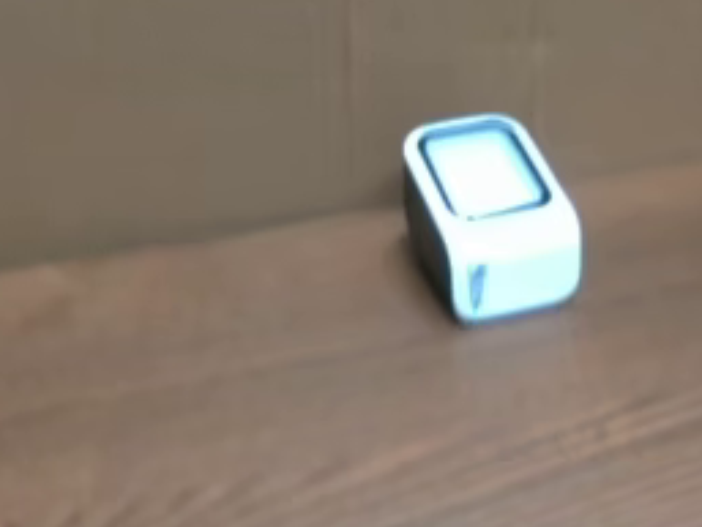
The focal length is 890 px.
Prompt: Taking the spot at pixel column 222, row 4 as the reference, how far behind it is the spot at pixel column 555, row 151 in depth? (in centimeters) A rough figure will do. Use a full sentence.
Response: How much farther the spot at pixel column 555, row 151 is than the spot at pixel column 222, row 4 from the camera: 12cm.

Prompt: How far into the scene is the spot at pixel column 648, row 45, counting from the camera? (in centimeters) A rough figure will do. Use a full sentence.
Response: The distance from the camera to the spot at pixel column 648, row 45 comes out to 70cm.

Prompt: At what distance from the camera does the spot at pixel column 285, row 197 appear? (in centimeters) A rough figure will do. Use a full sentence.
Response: The z-distance from the camera to the spot at pixel column 285, row 197 is 70cm.

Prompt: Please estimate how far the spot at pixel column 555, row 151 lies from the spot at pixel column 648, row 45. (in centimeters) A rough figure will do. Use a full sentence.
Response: Taking depth into account, the spot at pixel column 555, row 151 and the spot at pixel column 648, row 45 are 11cm apart.

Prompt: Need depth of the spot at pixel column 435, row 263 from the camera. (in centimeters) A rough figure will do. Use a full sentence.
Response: In camera coordinates, the spot at pixel column 435, row 263 has a depth of 60cm.

